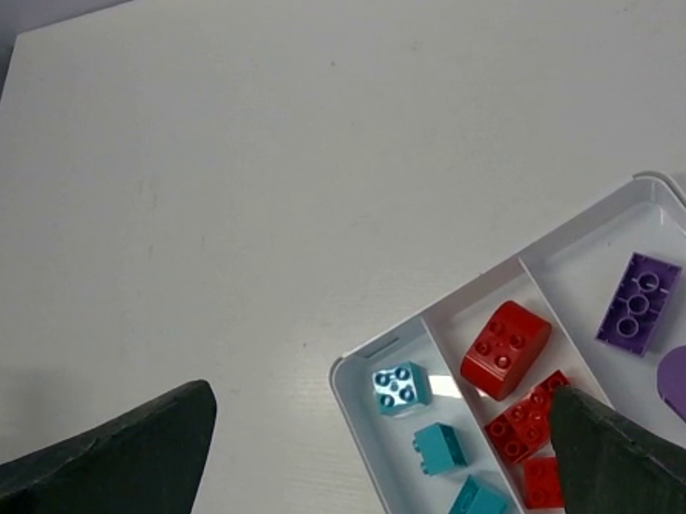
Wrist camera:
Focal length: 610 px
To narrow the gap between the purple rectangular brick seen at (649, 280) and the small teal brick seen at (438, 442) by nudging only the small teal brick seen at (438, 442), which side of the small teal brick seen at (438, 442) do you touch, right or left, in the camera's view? left
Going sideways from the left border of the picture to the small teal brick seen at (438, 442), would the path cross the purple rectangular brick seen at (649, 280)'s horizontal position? no
